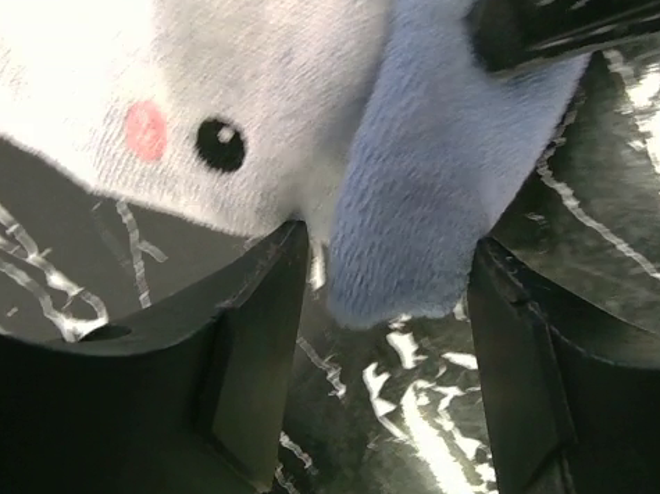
Please estimate how far the cloth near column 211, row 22 lies ahead of the gripper tips along its pointing axis. [inches] 1
Tell me which way, left or right, the TCP should go for the cloth. left
